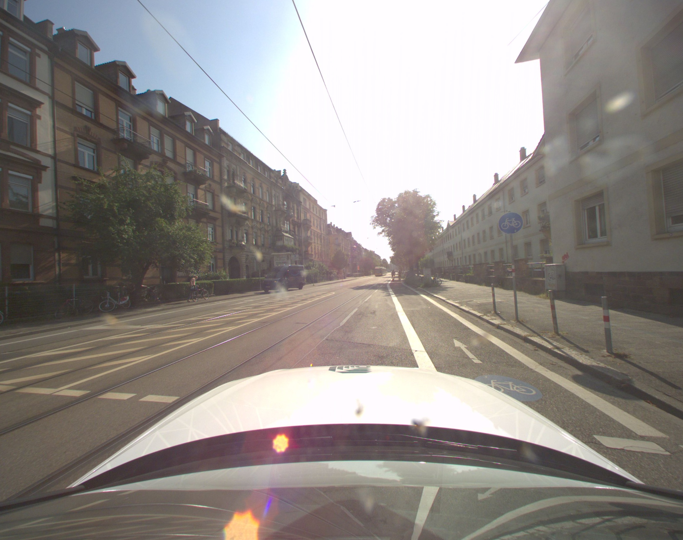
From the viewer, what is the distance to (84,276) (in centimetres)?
1675

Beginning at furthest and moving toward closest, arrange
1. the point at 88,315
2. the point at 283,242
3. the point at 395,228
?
the point at 283,242, the point at 395,228, the point at 88,315

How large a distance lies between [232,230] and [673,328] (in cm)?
3439

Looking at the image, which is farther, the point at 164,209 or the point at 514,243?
the point at 514,243

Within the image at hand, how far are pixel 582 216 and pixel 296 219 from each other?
4816 cm

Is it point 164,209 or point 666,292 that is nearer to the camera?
point 666,292

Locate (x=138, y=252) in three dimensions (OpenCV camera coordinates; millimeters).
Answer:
(-12078, -933, 14832)

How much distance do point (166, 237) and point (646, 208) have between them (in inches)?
801

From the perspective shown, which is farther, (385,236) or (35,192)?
(385,236)

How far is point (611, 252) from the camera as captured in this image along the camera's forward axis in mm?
7473

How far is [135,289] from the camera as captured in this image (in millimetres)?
14403

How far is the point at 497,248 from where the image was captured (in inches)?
1244

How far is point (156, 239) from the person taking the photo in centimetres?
1466

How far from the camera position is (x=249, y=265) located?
35322 mm

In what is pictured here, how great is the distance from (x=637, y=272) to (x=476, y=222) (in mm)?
35392

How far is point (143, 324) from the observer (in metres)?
9.05

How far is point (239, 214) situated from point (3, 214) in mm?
19092

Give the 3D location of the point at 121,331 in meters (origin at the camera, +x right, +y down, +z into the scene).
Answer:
(-6.94, 1.91, 7.89)

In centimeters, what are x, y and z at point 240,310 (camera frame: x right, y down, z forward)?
(-485, 192, 1174)

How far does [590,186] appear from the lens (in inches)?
319

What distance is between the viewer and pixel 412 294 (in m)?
15.2

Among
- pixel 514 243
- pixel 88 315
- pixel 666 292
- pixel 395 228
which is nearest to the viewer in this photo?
pixel 666 292

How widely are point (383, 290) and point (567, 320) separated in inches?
519
